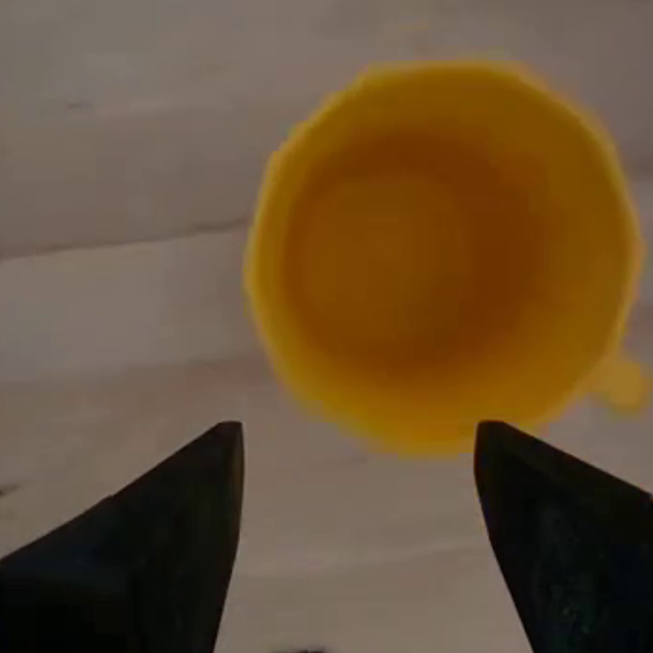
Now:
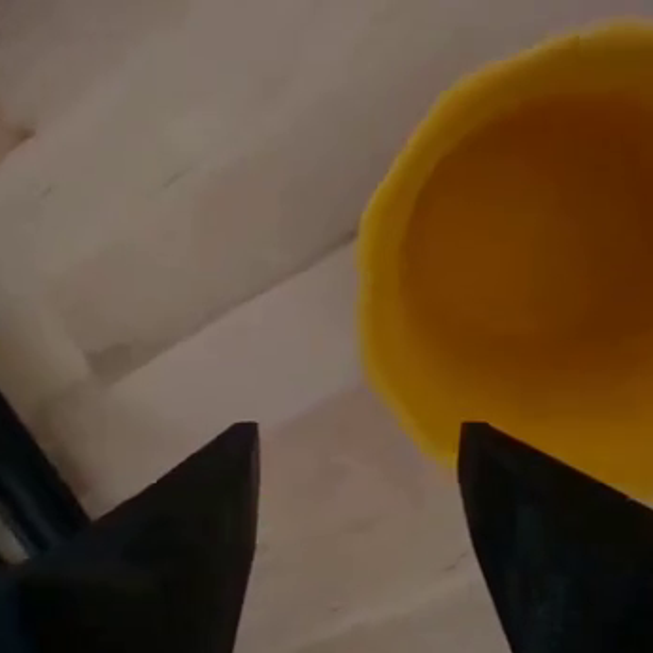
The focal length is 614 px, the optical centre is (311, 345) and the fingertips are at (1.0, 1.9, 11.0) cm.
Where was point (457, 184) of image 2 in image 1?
[333, 193]
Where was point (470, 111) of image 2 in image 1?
[353, 118]
